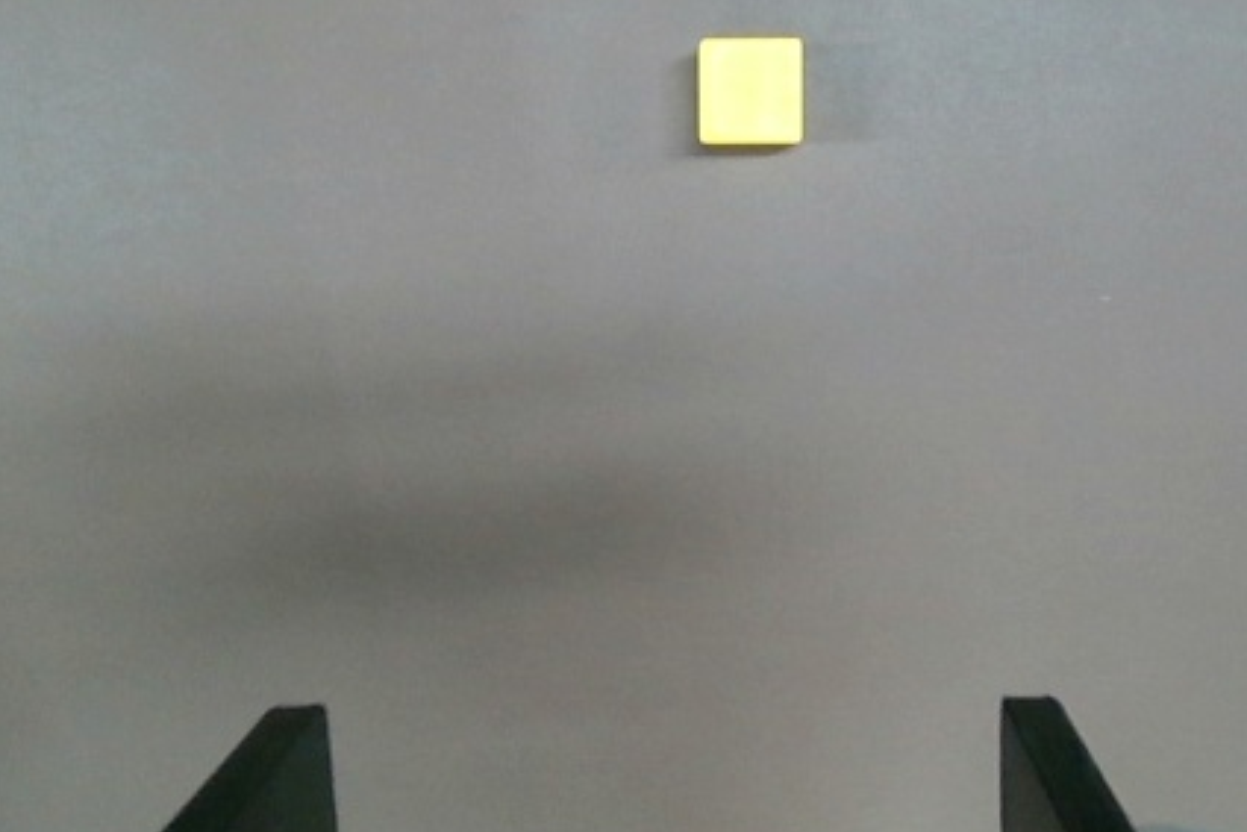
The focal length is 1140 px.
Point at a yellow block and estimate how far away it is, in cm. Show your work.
Location: (745, 80)
Opposite edges: (749, 39), (749, 145)
Apparent size = 145 - 39 = 106 px
Physical size: about 5.1 cm
Distance from the camera = focal length * physical size / apparent size = 1140 * 5.1 / 106 = 54.8 cm
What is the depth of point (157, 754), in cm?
64.3
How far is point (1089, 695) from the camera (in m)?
0.63
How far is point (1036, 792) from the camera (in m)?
0.13
